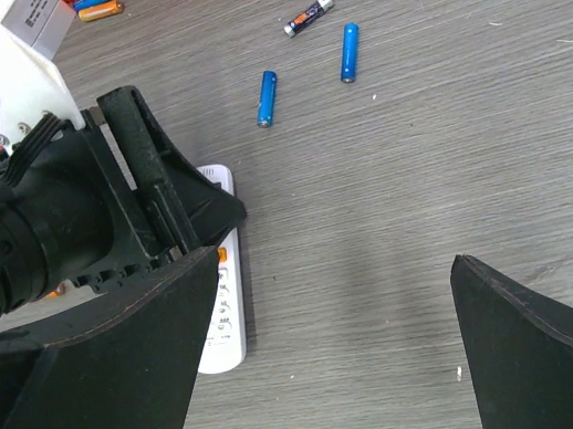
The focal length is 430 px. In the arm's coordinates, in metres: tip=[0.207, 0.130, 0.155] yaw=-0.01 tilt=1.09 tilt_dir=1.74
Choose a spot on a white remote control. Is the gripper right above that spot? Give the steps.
White remote control: pixel (225, 347)
Spot straight below the gripper: (406, 278)
Error right in the image ~ -0.118 m
Error up in the image ~ -0.046 m
Image right, in the arm's axes = (cos(yaw), sin(yaw)) = (cos(-0.01), sin(-0.01)) = (1.000, -0.010)
Image up, in the arm's axes = (-sin(yaw), cos(yaw)) = (0.010, 1.000)
Move = error right * image right + error up * image up = -0.118 * (1.000, -0.010) + (-0.046) * (0.010, 1.000) = (-0.118, -0.045) m
Target = tip + move = (0.207, 0.130) + (-0.118, -0.045) = (0.089, 0.085) m
Length of the move = sqrt((-0.118)**2 + (-0.045)**2) = 0.126 m
Lined up (within 0.02 m)? 0.126 >= 0.02, so no
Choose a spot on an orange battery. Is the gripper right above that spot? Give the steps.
Orange battery: pixel (110, 8)
Spot straight below the gripper: (406, 278)
Error right in the image ~ -0.255 m
Error up in the image ~ 0.238 m
Image right, in the arm's axes = (cos(yaw), sin(yaw)) = (cos(-0.01), sin(-0.01)) = (1.000, -0.010)
Image up, in the arm's axes = (-sin(yaw), cos(yaw)) = (0.010, 1.000)
Move = error right * image right + error up * image up = -0.255 * (1.000, -0.010) + 0.238 * (0.010, 1.000) = (-0.253, 0.241) m
Target = tip + move = (0.207, 0.130) + (-0.253, 0.241) = (-0.046, 0.371) m
Length of the move = sqrt((-0.253)**2 + 0.241**2) = 0.349 m
Lined up (within 0.02 m)? 0.349 >= 0.02, so no
